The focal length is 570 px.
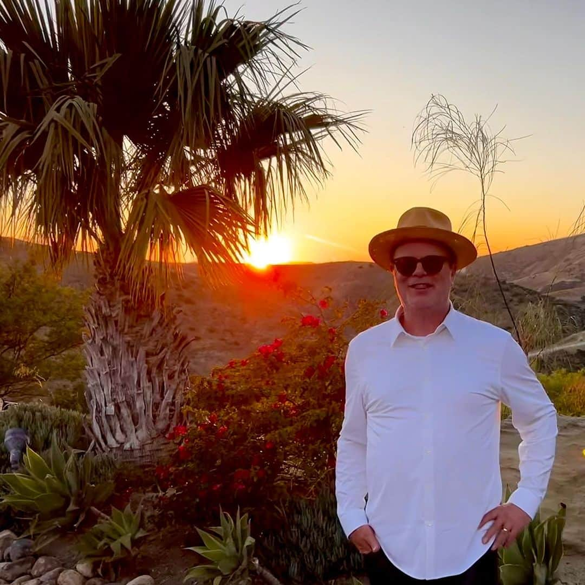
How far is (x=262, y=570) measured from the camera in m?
3.93

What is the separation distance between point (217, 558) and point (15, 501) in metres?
2.20

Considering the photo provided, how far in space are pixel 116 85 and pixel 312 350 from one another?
3.08 metres

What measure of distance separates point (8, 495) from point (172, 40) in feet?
14.6

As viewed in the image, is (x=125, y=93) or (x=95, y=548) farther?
(x=125, y=93)

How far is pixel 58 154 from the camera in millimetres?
4902

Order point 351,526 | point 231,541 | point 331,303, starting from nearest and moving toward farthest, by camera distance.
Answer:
1. point 351,526
2. point 231,541
3. point 331,303

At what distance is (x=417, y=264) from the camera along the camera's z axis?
2.07 metres

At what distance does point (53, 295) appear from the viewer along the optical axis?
15.6 meters

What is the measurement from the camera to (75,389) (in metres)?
16.8

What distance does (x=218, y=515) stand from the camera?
4676mm

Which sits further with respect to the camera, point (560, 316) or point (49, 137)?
point (560, 316)

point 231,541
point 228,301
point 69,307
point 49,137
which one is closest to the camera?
point 231,541

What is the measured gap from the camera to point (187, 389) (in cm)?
584

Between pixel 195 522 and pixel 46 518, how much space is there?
1.41 meters

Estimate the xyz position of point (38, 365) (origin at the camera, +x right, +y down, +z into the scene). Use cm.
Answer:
(-717, 206, 1620)

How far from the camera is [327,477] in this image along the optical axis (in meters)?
5.07

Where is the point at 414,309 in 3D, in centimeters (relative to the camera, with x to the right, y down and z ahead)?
(43, 6, 204)

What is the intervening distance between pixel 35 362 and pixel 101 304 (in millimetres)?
11670

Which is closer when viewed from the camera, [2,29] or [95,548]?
[95,548]

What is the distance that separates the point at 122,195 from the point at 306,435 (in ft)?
9.84

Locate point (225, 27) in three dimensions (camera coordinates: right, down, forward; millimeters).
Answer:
(-623, -2448, 5297)

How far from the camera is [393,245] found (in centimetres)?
222
